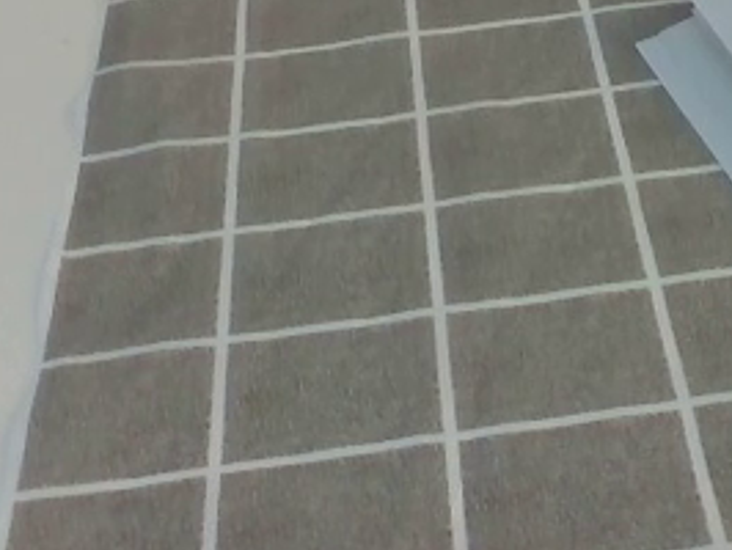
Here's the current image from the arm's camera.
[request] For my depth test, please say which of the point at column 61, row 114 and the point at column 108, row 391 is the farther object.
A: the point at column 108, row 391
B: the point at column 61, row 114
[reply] B
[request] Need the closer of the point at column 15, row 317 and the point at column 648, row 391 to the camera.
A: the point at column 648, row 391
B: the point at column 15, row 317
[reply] A
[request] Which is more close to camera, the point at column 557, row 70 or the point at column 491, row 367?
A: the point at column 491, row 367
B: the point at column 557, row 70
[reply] A
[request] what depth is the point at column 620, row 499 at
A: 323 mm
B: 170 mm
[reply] A
